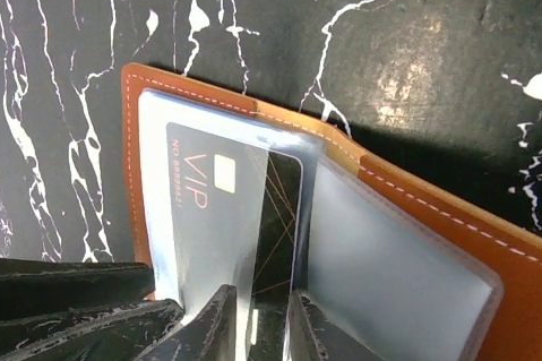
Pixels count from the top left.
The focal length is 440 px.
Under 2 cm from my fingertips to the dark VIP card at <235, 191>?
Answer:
nope
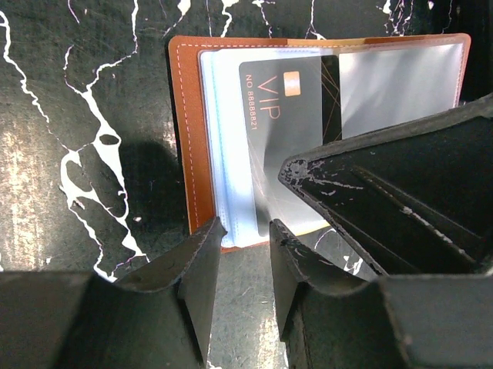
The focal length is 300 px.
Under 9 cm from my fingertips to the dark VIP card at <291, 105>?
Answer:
yep
